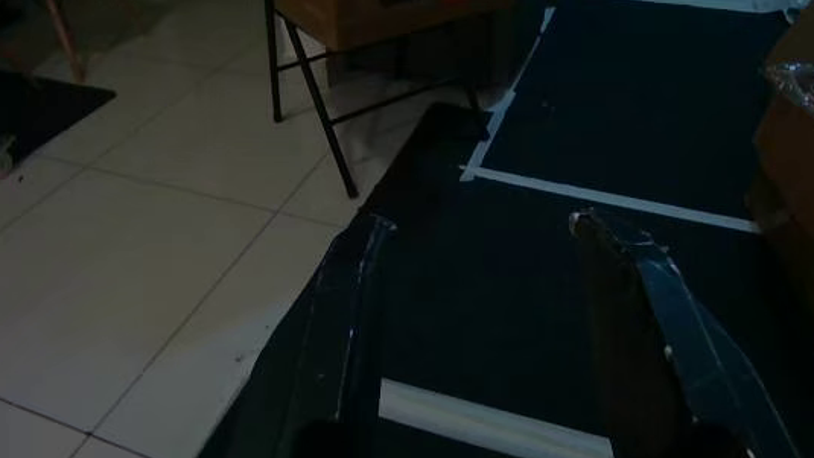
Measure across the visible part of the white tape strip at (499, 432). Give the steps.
Real size ≈ 5.8 cm
Opposite edges: (495, 449), (505, 412)
Size in pixels = √((505 - 495)² + (449 - 412)²) = 38 px
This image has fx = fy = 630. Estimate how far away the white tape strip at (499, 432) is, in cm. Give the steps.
Depth = focal length × real size / size in pixels = 630 × 5.8 / 38 = 96.2 cm
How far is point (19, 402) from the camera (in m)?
1.046
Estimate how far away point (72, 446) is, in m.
0.986
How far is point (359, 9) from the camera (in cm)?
114.4
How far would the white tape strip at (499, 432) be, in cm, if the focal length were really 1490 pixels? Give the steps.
Depth = focal length × real size / size in pixels = 1490 × 5.8 / 38 = 227.4 cm
